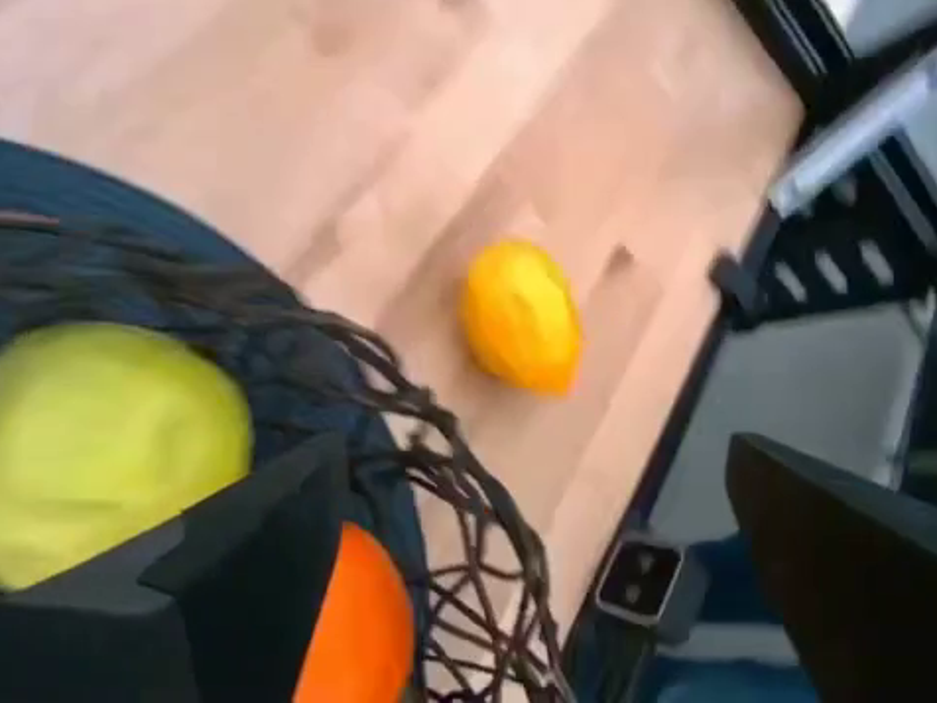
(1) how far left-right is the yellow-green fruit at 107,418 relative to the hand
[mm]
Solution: left 99
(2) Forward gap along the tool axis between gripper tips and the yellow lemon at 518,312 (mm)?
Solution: 185
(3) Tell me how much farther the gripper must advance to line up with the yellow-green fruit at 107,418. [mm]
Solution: 43
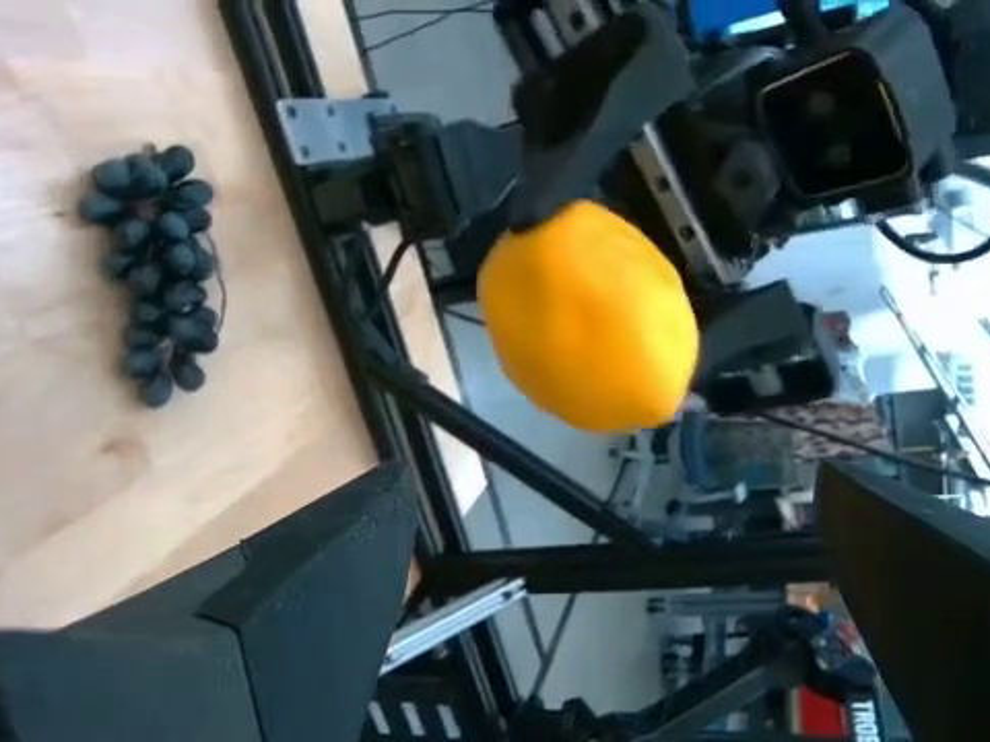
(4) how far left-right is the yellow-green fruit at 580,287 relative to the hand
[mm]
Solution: left 2
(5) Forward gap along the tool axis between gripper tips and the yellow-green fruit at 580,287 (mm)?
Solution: 65
